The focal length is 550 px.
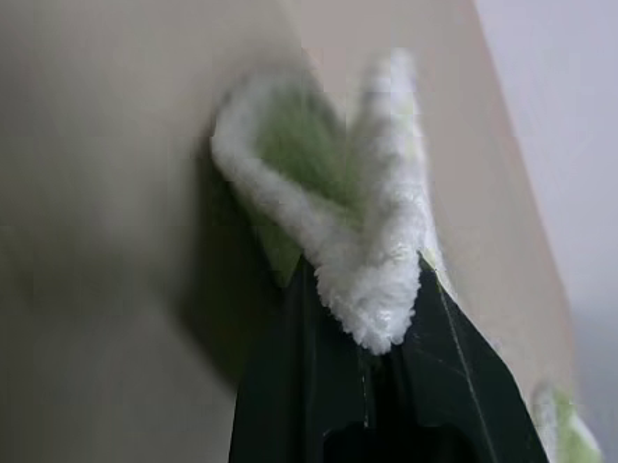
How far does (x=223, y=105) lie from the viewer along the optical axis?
0.116 meters

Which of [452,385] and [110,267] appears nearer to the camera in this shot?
[452,385]

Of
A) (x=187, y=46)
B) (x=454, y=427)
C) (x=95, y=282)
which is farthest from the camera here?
(x=187, y=46)

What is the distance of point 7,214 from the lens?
73 mm

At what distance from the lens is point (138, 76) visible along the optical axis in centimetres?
9.6

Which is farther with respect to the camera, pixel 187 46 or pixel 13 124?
pixel 187 46

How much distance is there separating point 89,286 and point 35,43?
1.47 inches

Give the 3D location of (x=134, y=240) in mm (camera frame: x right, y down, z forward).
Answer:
(-28, 1, 89)

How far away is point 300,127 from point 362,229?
0.148 feet

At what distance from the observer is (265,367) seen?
0.063 metres

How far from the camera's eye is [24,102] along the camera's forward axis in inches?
3.04

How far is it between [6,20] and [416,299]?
2.73 inches

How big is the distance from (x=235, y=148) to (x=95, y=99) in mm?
27

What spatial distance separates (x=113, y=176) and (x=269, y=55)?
0.069 metres

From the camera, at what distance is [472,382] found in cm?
6.4

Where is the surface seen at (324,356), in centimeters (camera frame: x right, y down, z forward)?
(0.2, 1.4, 6.3)

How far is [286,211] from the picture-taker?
89mm

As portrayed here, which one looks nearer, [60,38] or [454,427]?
[454,427]

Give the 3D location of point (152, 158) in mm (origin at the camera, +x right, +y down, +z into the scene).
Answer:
(-27, -13, 95)

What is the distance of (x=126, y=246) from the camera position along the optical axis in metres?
0.087

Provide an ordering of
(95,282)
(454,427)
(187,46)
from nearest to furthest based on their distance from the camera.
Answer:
(454,427) < (95,282) < (187,46)

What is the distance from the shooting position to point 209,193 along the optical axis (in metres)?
0.106
